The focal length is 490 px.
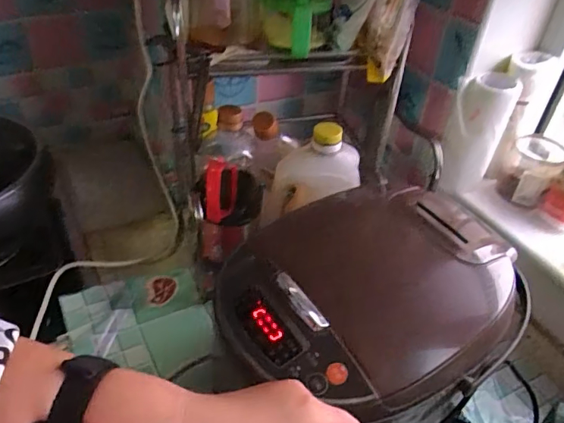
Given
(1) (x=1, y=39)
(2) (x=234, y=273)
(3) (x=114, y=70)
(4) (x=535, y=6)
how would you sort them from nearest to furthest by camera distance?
1. (2) (x=234, y=273)
2. (4) (x=535, y=6)
3. (1) (x=1, y=39)
4. (3) (x=114, y=70)

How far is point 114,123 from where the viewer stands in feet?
3.76

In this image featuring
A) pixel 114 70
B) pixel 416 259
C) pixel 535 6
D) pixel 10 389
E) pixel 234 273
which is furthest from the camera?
pixel 114 70

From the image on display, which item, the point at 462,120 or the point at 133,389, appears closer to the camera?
the point at 133,389

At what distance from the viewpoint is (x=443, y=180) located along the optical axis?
2.647ft

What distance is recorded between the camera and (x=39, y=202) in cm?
91.7

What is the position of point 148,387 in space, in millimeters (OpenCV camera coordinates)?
(-85, 113, 317)

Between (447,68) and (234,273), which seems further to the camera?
(447,68)

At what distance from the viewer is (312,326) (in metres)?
0.48

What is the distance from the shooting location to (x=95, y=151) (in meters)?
1.10

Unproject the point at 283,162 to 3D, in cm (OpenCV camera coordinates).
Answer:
(0.2, -7.0, 70.7)

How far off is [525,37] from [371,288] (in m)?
0.46

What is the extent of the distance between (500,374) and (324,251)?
1.068ft

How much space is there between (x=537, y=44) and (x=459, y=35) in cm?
14.4

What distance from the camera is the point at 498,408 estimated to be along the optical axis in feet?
2.25

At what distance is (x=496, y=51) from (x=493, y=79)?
0.140 feet

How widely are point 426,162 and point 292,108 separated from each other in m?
0.28

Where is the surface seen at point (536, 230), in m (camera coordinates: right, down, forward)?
(0.390, 0.030, 0.759)

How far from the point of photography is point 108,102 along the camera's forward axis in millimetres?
1118

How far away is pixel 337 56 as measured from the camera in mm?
651

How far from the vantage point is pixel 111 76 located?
1.08 meters

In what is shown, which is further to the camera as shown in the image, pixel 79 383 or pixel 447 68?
pixel 447 68

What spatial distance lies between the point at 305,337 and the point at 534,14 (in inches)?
23.39
